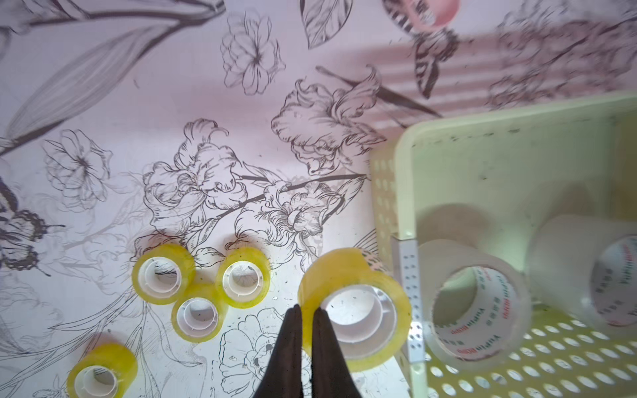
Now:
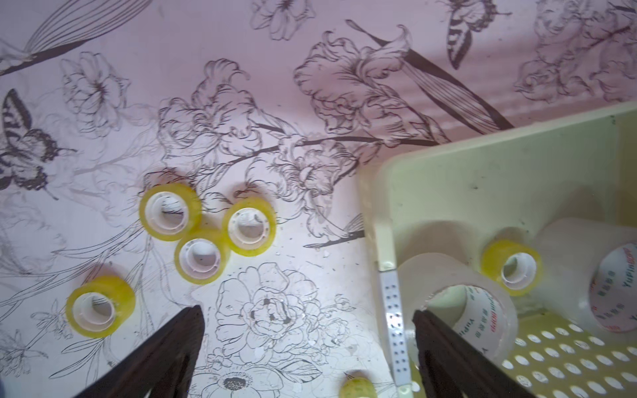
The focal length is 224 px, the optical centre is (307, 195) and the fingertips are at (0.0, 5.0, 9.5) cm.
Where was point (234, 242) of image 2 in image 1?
[230, 296]
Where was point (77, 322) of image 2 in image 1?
[80, 397]
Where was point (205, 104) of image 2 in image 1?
[188, 164]
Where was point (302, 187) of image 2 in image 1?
[291, 231]
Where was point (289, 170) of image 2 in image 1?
[277, 216]
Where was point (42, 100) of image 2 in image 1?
[27, 182]
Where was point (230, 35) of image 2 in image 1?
[205, 96]
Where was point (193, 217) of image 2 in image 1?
[187, 275]
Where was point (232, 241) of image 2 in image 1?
[228, 295]
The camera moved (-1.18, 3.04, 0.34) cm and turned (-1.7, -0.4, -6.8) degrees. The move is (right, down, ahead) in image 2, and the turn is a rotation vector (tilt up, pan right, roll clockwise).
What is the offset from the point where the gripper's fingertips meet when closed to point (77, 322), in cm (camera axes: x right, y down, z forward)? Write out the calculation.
Same point in image 1: (80, 397)
Lens distortion: small, but non-square pixels can throw off triangulation
Estimated depth ≈ 19.5 cm
Right of the camera ≈ -20.1 cm
Down from the camera ≈ 10.5 cm
From the fingertips = (right, down, depth) − fingertips = (-20.1, 10.5, 19.5) − (0.0, 5.0, 9.5) = (-20.1, 5.5, 10.0) cm
Between the fingers? no
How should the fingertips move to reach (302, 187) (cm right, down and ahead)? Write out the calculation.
Same point in image 1: (291, 231)
Lens distortion: small, but non-square pixels can throw off triangulation
Estimated depth ≈ 21.0 cm
Right of the camera ≈ -0.5 cm
Down from the camera ≈ -0.6 cm
From the fingertips = (right, down, depth) − fingertips = (-0.5, -0.6, 21.0) − (0.0, 5.0, 9.5) = (-0.5, -5.6, 11.5) cm
Between the fingers? no
